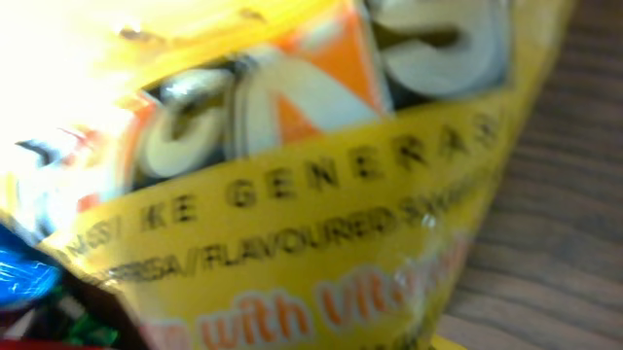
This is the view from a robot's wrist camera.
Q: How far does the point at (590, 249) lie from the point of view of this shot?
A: Looks like 97 millimeters.
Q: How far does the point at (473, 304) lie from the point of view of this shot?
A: Looks like 110 millimeters.
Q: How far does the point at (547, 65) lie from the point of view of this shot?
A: Looks like 85 millimeters.
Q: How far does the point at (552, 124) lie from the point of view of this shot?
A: Looks like 89 millimeters.
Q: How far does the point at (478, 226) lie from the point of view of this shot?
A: Looks like 102 millimeters.
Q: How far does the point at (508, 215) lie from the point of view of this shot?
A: Looks like 99 millimeters.
